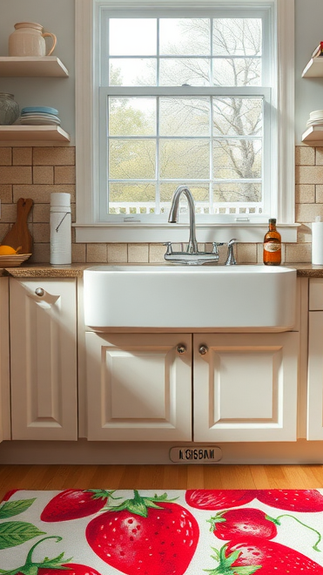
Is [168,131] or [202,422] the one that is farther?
[168,131]

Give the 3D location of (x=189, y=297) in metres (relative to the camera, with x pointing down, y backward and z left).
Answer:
(0.04, -2.57, -0.11)

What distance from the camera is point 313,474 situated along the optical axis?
2.69 m

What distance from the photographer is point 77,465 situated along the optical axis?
2846 millimetres

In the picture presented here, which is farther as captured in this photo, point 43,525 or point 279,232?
point 279,232

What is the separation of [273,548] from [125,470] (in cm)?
92

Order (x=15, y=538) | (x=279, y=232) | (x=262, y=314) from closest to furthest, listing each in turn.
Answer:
(x=15, y=538), (x=262, y=314), (x=279, y=232)

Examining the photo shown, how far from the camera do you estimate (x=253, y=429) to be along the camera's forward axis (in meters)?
2.70

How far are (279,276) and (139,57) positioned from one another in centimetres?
148

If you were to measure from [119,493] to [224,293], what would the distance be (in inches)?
33.5

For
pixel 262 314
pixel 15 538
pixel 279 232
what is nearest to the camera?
pixel 15 538

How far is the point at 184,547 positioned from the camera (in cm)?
201

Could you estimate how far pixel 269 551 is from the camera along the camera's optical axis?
1967mm

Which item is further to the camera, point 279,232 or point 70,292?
point 279,232

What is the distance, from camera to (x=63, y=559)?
1.92m

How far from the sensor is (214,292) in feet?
8.42

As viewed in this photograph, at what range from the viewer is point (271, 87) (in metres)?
3.31

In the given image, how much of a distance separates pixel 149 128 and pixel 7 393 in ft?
4.85

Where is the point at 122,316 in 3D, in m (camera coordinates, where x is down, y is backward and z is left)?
(0.11, -2.59, 0.15)

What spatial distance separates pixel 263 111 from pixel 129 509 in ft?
6.62

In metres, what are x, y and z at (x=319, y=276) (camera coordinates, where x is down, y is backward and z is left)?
(-0.04, -2.69, -0.64)

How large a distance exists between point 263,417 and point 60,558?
108cm

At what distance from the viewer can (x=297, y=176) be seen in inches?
128
